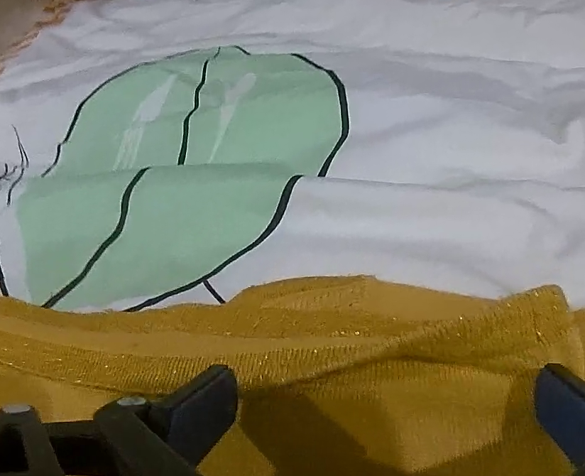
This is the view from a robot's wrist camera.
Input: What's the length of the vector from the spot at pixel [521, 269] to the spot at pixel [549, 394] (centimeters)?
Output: 8.3 cm
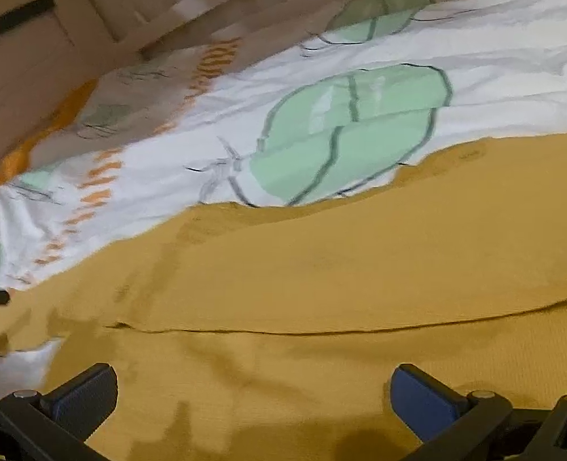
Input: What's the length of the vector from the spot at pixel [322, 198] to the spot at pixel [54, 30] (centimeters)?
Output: 122.1 cm
